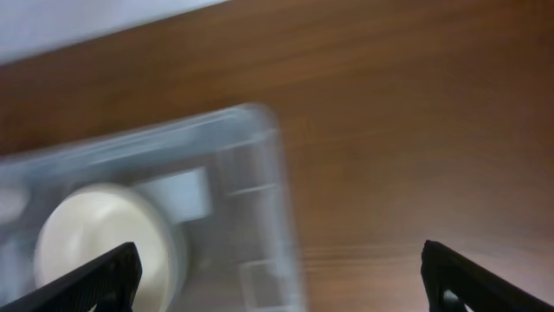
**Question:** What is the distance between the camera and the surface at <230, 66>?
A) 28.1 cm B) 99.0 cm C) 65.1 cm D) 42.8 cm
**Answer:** D

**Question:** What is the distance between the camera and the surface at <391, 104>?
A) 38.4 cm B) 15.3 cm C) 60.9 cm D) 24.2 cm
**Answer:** A

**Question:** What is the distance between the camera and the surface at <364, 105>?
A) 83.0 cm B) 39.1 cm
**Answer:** B

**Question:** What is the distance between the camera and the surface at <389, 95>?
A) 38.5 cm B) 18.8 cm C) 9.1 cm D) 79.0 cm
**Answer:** A

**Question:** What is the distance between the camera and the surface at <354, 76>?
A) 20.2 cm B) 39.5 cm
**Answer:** B

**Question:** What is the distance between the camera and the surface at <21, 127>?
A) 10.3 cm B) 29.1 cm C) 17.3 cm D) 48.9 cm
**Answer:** D

